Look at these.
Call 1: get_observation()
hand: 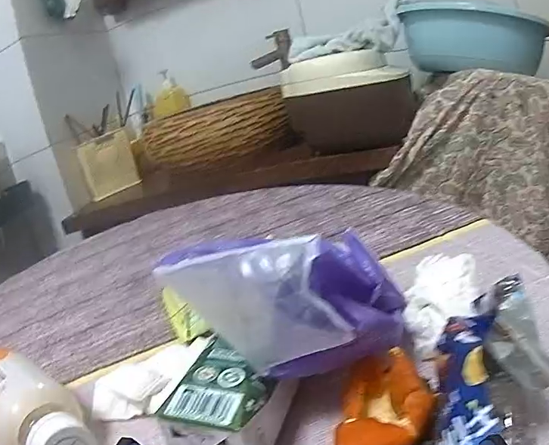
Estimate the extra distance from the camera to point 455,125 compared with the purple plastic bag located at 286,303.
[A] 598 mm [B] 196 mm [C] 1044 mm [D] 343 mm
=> A
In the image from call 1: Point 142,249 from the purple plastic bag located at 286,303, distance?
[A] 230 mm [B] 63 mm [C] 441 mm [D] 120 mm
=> C
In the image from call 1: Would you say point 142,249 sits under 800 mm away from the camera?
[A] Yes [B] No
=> A
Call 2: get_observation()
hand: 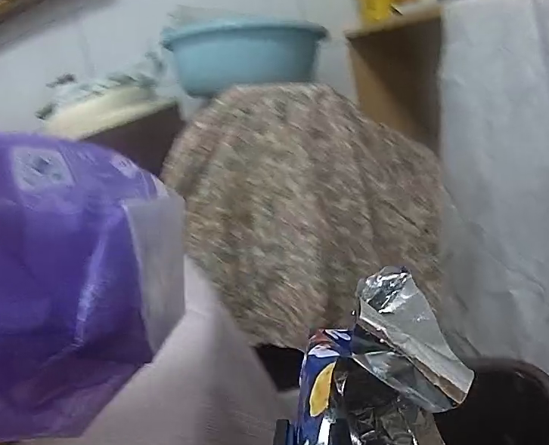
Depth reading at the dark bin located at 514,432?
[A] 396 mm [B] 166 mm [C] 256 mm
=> A
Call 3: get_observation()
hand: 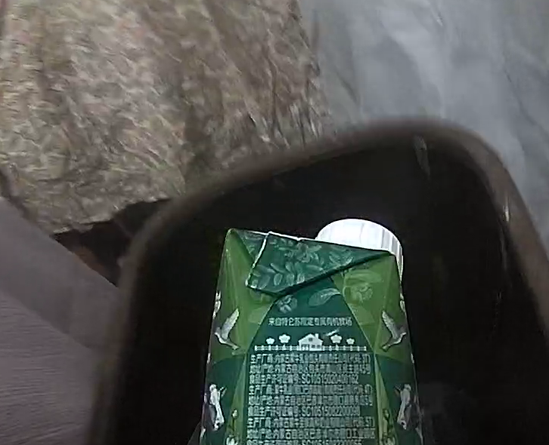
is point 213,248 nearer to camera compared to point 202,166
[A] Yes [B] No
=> A
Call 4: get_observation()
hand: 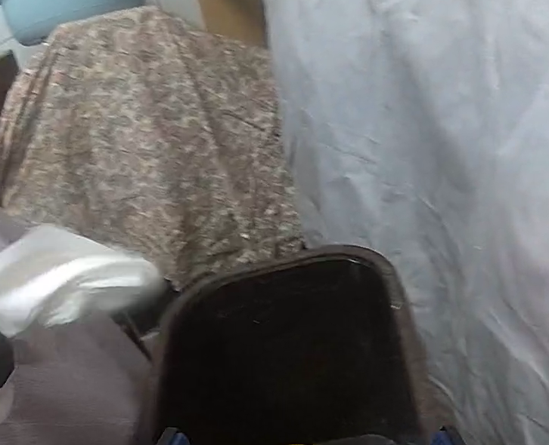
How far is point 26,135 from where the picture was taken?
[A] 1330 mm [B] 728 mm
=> B
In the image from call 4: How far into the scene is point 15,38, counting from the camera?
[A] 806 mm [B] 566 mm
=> A
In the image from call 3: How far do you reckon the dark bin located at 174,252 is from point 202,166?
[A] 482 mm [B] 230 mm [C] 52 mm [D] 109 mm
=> A
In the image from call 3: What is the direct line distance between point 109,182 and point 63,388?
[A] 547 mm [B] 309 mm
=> A
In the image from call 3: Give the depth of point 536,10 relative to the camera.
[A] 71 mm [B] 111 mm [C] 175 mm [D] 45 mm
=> C
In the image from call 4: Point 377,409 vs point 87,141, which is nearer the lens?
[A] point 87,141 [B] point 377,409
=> B
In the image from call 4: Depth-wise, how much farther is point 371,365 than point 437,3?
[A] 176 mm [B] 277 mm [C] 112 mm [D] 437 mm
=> A
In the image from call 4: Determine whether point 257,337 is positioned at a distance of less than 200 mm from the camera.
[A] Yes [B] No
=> B
